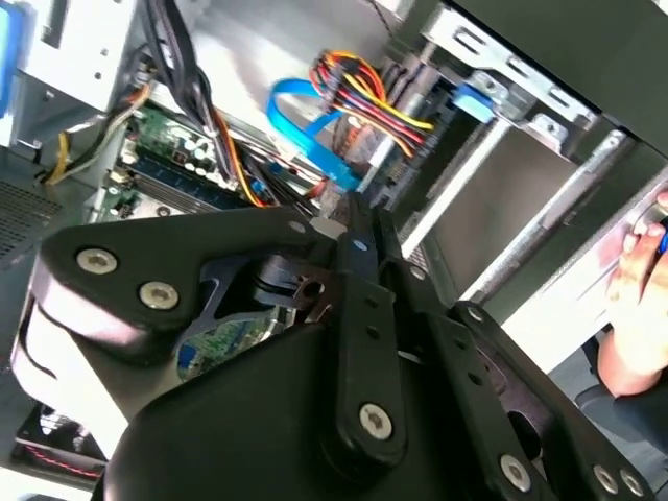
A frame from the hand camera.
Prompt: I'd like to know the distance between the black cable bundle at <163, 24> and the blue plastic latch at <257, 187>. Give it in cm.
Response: Taking depth into account, the black cable bundle at <163, 24> and the blue plastic latch at <257, 187> are 13.5 cm apart.

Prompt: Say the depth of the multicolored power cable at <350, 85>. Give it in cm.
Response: The multicolored power cable at <350, 85> appears at a camera distance of 17.8 cm.

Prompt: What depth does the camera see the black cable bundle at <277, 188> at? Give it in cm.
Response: By my estimate, the black cable bundle at <277, 188> is 28.9 cm from the camera.

